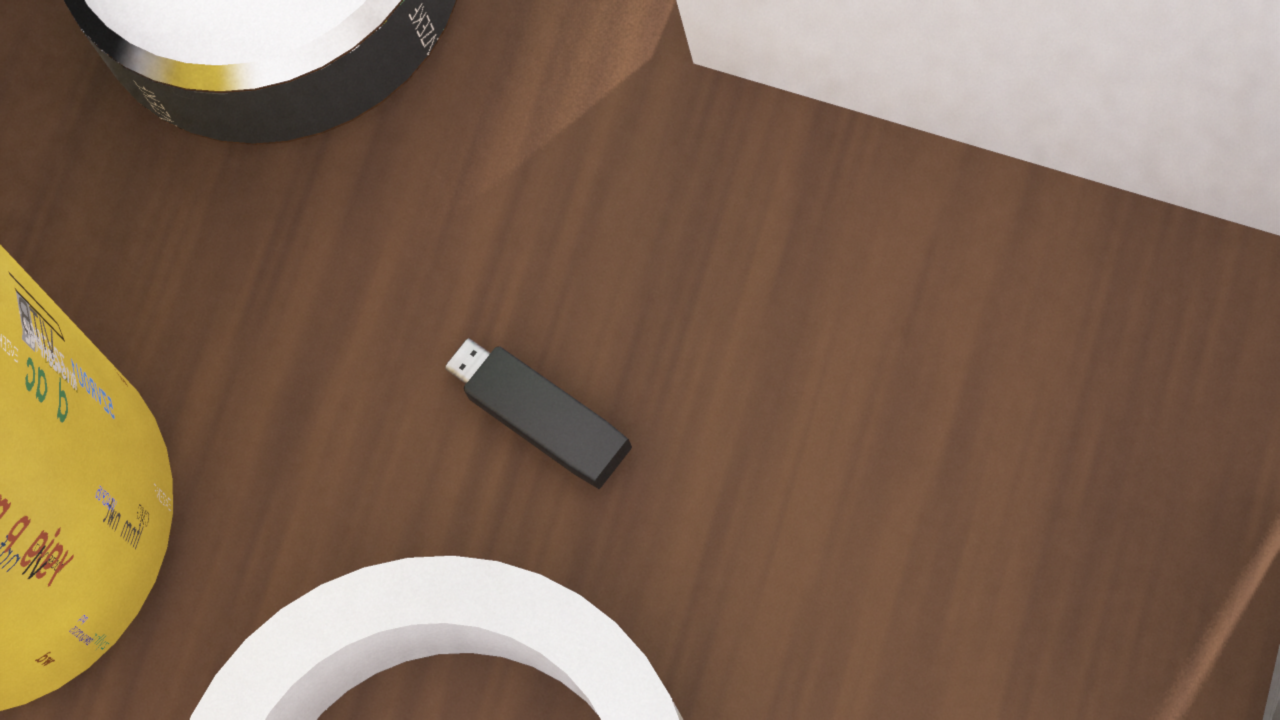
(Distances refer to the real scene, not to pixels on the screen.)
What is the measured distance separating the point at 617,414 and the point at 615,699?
0.070 meters

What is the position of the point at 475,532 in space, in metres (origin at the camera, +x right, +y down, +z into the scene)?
(-0.034, 0.035, 0.560)

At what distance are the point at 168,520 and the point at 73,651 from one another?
0.034m

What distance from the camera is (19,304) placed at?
0.486 meters

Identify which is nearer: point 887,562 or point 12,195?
point 887,562

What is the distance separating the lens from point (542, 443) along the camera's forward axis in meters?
0.557

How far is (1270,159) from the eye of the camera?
1.728 ft

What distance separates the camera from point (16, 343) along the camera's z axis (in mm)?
480

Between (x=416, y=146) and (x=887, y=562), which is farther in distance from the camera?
(x=416, y=146)

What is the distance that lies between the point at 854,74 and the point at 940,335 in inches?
2.22

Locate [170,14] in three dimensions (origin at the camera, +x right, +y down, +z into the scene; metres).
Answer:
(-0.098, -0.072, 0.571)

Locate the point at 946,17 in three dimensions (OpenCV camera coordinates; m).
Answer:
(0.058, -0.065, 0.522)

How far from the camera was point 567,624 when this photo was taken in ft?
1.725

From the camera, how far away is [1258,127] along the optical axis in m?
0.516

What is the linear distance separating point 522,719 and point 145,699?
78 millimetres

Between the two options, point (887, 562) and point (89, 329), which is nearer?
point (887, 562)

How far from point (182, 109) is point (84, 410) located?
93 mm

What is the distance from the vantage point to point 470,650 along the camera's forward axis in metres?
0.549

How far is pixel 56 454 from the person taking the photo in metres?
0.500

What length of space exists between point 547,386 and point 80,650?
0.108 meters

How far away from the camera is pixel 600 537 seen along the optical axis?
556mm
